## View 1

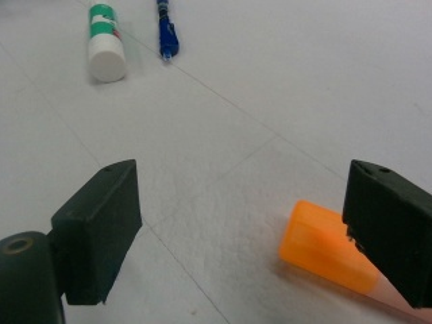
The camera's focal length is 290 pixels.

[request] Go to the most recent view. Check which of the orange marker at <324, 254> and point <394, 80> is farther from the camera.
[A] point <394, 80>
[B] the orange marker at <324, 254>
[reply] [A] point <394, 80>
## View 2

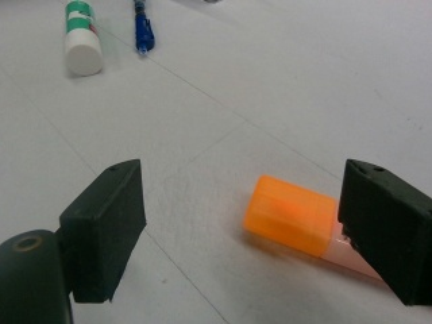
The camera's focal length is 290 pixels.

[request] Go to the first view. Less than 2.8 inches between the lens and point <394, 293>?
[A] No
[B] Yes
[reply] [A] No
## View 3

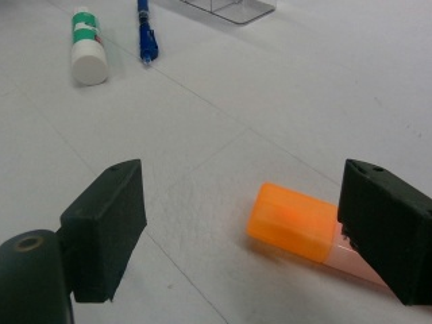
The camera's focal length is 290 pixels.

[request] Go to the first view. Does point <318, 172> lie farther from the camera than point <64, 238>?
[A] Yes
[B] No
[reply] [A] Yes
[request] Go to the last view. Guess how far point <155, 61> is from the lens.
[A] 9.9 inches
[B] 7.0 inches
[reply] [A] 9.9 inches
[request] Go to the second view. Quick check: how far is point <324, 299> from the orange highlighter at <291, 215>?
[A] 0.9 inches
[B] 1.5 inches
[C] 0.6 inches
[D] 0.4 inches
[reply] [B] 1.5 inches
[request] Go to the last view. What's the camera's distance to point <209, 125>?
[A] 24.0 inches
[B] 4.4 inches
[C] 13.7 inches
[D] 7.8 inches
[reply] [D] 7.8 inches
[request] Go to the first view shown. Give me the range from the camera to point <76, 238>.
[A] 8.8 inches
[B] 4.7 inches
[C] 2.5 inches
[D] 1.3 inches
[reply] [C] 2.5 inches
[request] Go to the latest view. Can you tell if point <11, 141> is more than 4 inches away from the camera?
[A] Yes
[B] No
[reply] [A] Yes
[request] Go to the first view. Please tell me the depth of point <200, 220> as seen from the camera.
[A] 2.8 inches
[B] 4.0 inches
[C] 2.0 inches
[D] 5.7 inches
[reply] [D] 5.7 inches
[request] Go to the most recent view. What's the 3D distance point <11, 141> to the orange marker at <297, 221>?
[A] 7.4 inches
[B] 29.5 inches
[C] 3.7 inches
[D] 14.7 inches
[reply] [A] 7.4 inches
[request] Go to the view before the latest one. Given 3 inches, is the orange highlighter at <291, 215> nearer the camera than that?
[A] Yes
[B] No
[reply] [B] No
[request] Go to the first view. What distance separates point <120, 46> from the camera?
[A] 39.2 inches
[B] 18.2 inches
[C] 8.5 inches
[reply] [C] 8.5 inches
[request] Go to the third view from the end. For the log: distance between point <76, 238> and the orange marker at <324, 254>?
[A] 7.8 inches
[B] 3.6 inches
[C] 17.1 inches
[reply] [B] 3.6 inches
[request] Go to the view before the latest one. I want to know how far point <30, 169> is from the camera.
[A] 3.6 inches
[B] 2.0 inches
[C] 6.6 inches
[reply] [C] 6.6 inches
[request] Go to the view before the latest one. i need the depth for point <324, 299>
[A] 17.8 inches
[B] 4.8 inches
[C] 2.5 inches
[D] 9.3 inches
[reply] [B] 4.8 inches
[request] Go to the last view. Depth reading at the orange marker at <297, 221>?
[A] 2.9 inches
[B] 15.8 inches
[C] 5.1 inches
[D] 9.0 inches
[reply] [C] 5.1 inches
